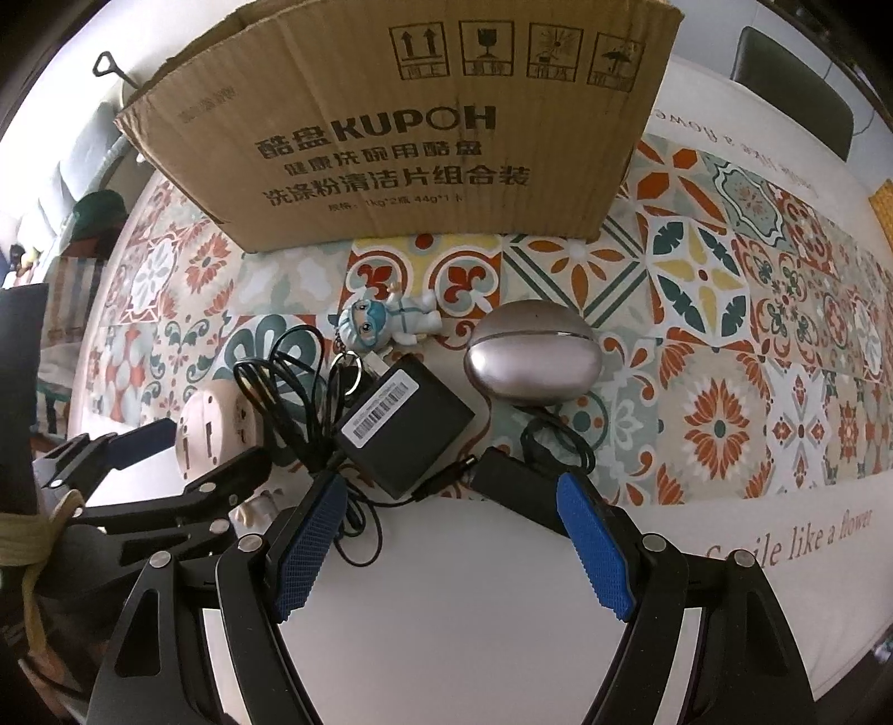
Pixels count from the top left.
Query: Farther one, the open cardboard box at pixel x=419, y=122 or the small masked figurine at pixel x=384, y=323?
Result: the small masked figurine
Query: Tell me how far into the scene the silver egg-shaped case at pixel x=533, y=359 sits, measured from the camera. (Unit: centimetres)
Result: 14.4 centimetres
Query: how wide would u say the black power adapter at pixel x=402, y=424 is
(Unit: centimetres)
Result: 5.2 centimetres
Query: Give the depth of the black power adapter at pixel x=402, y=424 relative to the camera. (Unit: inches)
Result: 5.6 inches
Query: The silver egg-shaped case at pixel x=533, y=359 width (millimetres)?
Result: 62 millimetres
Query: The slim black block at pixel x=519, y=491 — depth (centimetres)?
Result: 13.4 centimetres
